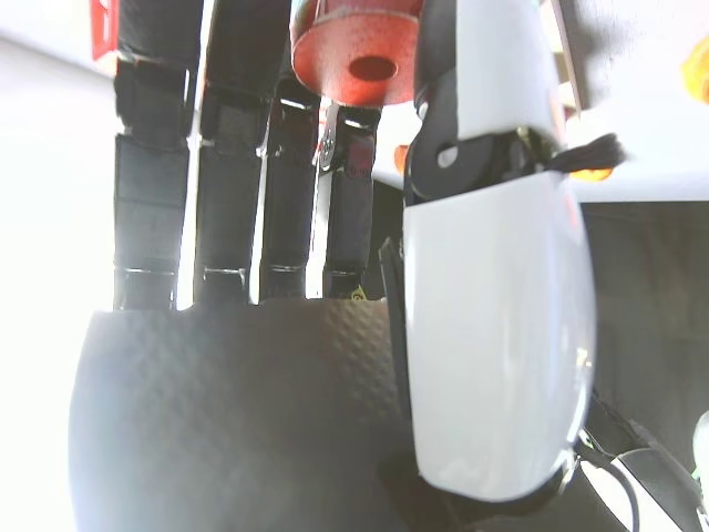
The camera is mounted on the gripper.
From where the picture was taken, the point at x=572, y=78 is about 19.5 cm away.
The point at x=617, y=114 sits 25.7 cm from the camera.
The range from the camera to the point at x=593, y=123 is 27.6 cm.
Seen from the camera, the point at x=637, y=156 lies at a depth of 34.8 cm.
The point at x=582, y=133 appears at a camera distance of 29.7 cm.
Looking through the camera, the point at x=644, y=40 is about 17.1 cm away.
